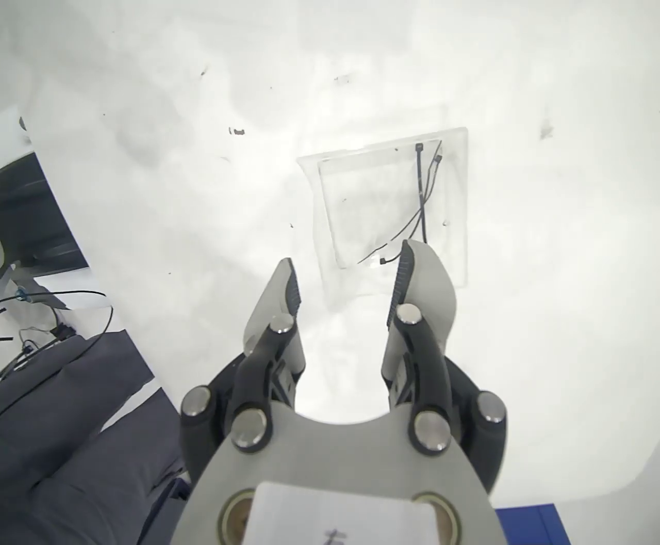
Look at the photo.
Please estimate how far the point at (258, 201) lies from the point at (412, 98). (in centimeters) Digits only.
12.5
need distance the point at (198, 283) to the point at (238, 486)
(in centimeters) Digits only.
20.7
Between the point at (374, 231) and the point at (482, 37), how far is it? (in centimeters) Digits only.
13.0
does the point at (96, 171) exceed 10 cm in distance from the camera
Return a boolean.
True
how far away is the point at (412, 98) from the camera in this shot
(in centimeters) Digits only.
14.8
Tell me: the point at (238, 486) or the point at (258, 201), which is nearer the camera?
point at (238, 486)
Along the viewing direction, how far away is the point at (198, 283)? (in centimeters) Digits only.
22.4
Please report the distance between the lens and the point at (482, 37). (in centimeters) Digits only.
13.1
